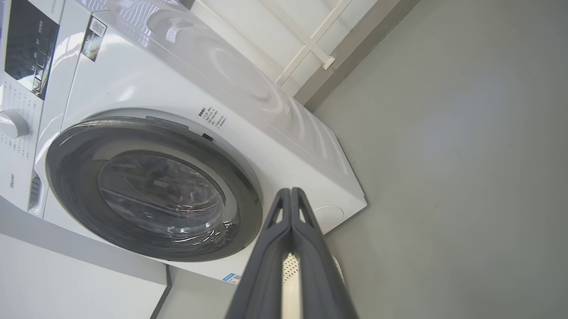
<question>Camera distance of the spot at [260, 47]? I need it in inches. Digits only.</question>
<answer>39.8</answer>
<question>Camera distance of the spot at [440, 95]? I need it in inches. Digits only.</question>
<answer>22.3</answer>
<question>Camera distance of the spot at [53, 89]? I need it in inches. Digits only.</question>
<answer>13.7</answer>
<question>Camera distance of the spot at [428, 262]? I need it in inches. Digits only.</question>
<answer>15.7</answer>
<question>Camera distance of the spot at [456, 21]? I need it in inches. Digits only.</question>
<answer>25.6</answer>
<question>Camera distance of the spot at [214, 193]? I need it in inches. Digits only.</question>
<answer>19.6</answer>
